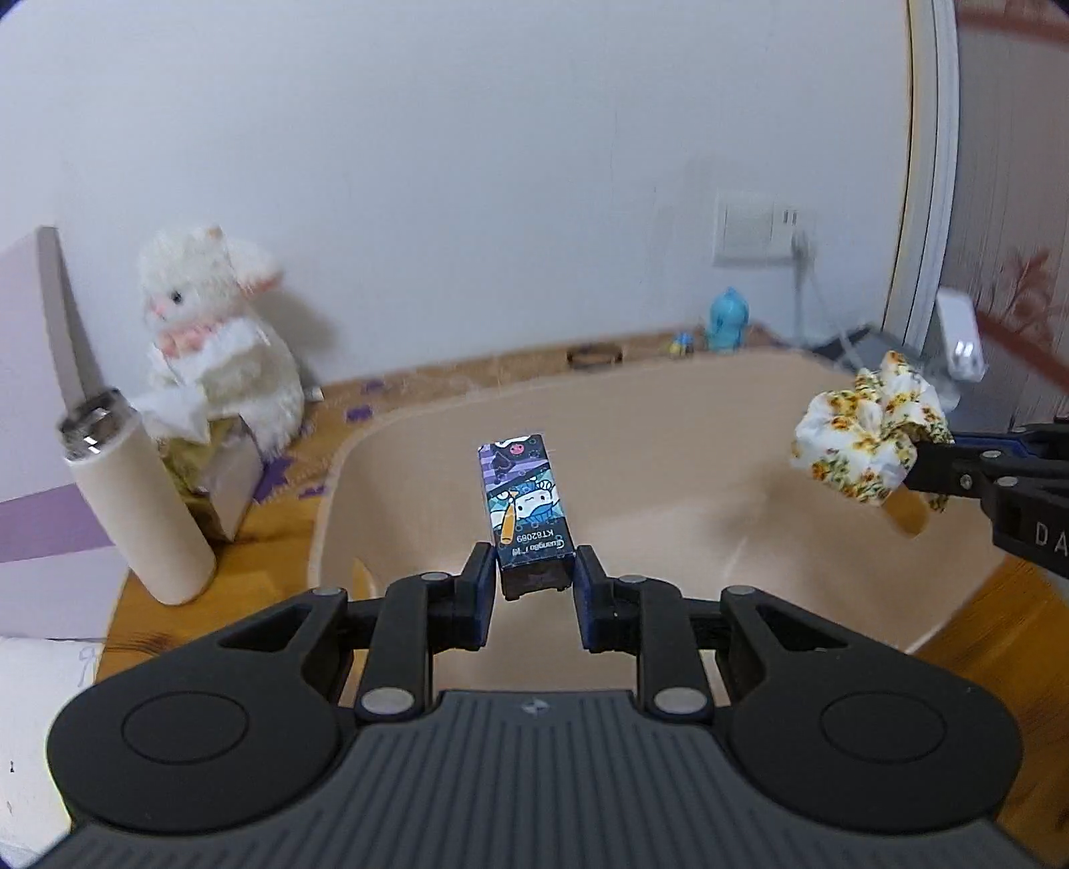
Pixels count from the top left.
> The white plush rabbit is the destination. Which way should the small dark cartoon-printed box near (x=528, y=523) be pushed: left or right?
Left
> The beige plastic basin near (x=677, y=480) is the destination. Which way should the tissue box near (x=217, y=474) be pushed: left or right?
Right
> To end up at the beige plastic basin near (x=677, y=480), does the small dark cartoon-printed box near (x=528, y=523) have to move farther from the camera or closer to it?
Farther
> If the robot picked up the small dark cartoon-printed box near (x=528, y=523) and set it down at the white plush rabbit, would the object move farther from the camera or closer to the camera?
Farther
